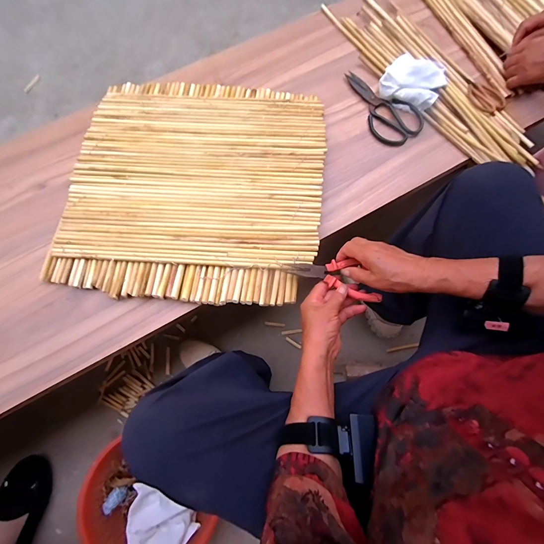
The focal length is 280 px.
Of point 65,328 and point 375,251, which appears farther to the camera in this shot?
point 65,328

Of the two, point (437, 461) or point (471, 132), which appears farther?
point (471, 132)

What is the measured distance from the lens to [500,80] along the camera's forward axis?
580 mm

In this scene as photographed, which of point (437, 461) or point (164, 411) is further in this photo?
point (164, 411)

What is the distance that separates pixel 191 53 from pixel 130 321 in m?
0.987

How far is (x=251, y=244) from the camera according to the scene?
1.558 ft

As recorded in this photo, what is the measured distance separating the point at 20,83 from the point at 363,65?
106.5cm

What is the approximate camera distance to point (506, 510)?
162 millimetres

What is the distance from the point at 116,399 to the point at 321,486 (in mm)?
595

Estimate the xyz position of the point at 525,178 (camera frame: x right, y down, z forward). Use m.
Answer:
(0.338, -0.125, 0.376)

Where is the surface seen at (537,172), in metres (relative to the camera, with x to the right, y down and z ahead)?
(0.495, -0.184, 0.525)

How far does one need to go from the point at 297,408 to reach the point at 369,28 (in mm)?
783

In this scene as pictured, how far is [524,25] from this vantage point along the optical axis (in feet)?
1.793

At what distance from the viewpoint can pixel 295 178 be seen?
51.3 cm

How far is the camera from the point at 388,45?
611 millimetres

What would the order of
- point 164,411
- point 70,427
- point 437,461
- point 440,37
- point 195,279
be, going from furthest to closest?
point 70,427
point 440,37
point 195,279
point 164,411
point 437,461

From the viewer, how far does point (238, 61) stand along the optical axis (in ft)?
2.047

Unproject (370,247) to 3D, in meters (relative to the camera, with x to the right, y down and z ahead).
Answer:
(0.135, -0.033, 0.389)

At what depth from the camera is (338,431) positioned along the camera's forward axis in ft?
1.063

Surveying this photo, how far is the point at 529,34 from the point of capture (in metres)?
0.554

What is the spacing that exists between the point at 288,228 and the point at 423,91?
392 millimetres

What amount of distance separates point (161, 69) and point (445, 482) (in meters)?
1.257

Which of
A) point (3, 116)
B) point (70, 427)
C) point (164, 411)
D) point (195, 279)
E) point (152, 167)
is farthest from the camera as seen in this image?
point (3, 116)
